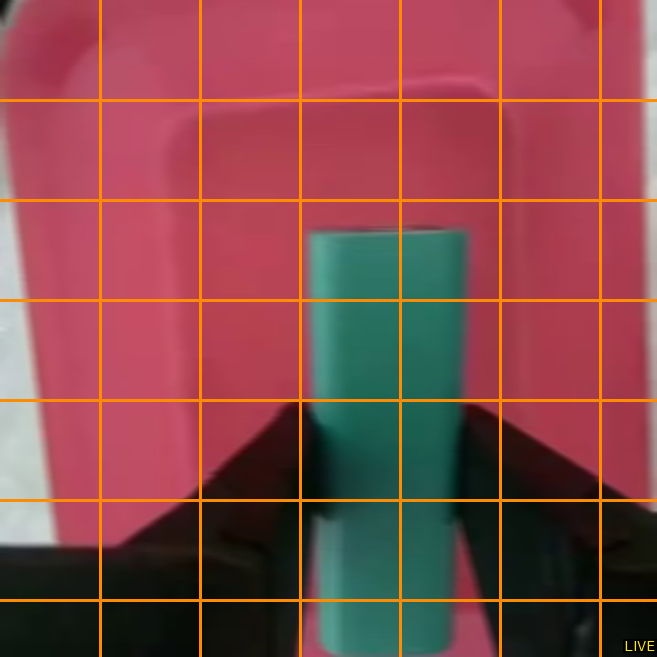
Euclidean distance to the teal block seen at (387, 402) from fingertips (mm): 21
